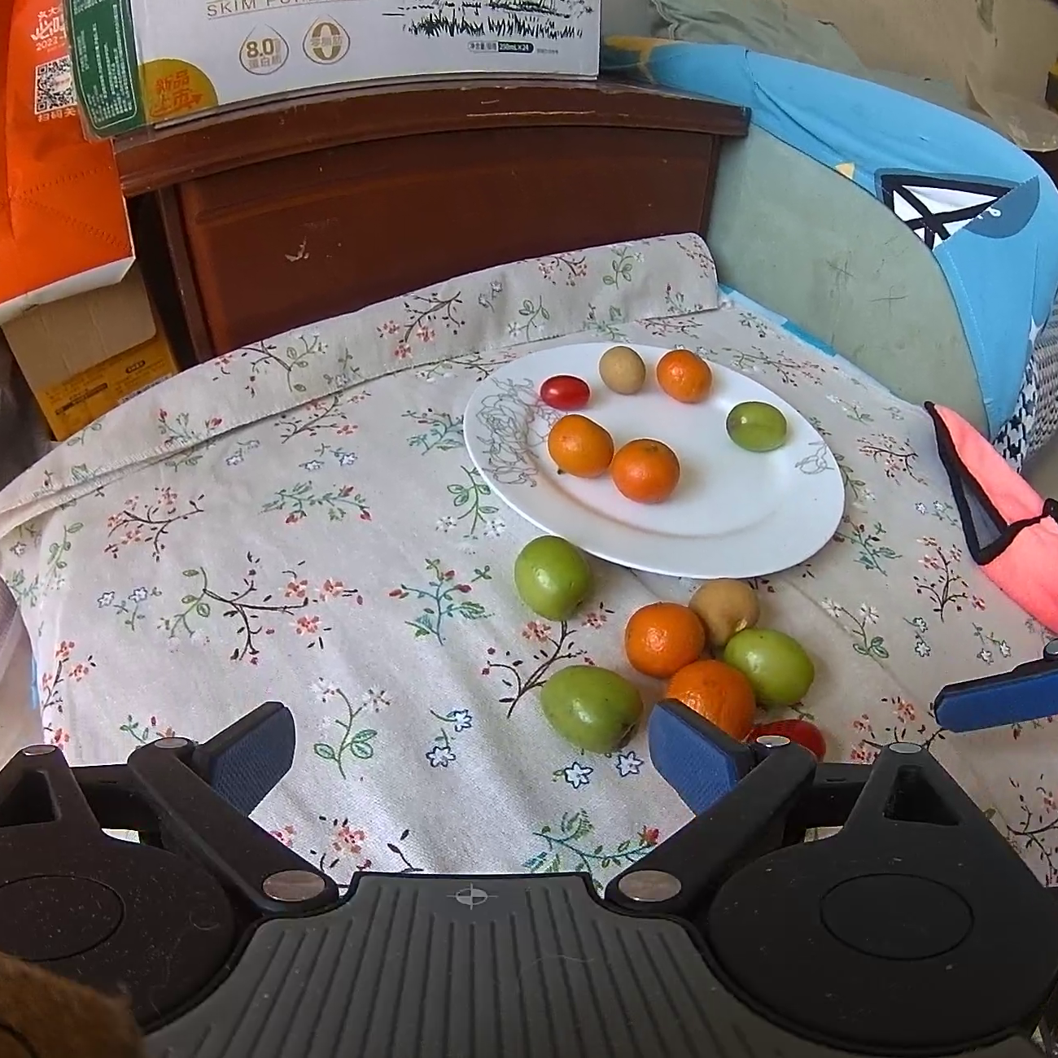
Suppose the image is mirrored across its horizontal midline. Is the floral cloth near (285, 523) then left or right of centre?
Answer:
left
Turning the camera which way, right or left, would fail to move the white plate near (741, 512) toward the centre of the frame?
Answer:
left
